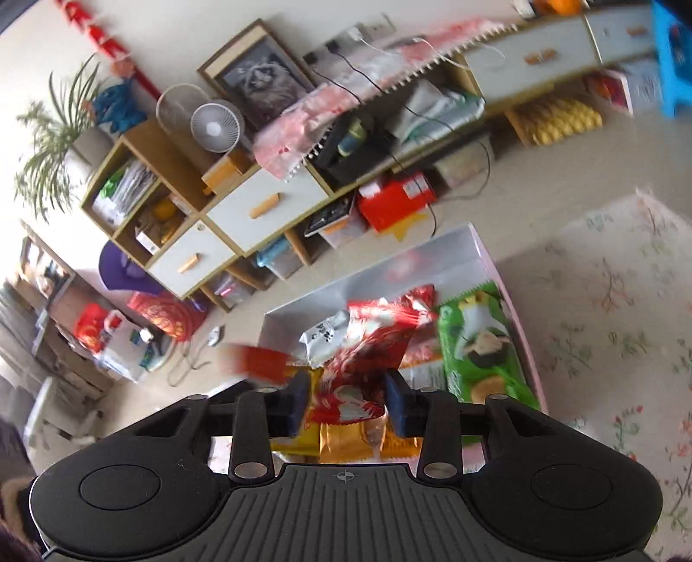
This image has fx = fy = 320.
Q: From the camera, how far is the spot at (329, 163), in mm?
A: approx. 855 mm
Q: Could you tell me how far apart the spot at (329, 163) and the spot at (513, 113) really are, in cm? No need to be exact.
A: approx. 59 cm
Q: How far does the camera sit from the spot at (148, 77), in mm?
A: approx. 815 mm
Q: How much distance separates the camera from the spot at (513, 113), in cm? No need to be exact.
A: approx. 77 cm
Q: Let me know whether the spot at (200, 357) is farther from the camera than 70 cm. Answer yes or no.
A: yes
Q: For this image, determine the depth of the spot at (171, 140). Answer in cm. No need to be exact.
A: approx. 91 cm
